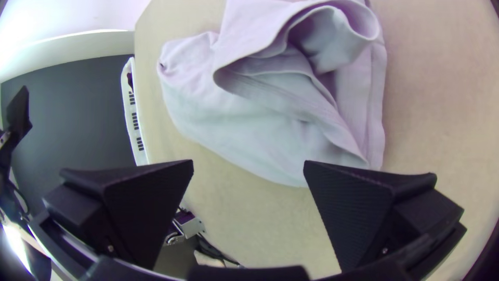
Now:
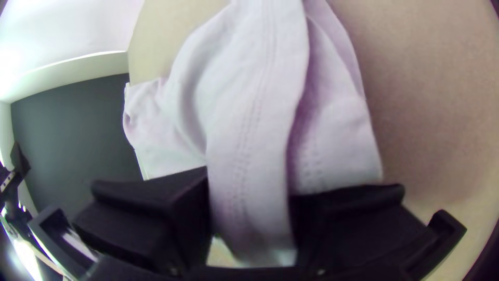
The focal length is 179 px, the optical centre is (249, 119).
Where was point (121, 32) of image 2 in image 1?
[128, 9]
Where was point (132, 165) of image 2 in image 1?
[121, 149]
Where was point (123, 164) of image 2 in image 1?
[113, 147]
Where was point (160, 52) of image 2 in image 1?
[197, 17]
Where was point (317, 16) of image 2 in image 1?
out of view
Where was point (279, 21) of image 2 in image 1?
out of view
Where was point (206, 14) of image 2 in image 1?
out of view
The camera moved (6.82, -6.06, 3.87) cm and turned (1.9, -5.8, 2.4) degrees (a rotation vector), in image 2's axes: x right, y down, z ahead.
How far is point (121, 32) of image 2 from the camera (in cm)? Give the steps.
Same point in image 1: (128, 9)
Lens distortion: too large to triangulate
Depth ≈ 57.5 cm
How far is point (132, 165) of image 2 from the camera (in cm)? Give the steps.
Same point in image 1: (121, 149)
Lens distortion: too large to triangulate
Depth ≈ 125.3 cm
